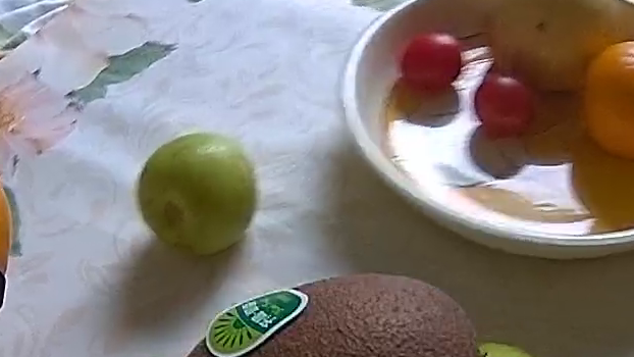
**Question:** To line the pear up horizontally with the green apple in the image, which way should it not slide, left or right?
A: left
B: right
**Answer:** B

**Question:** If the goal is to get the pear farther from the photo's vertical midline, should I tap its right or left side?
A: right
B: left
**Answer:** B

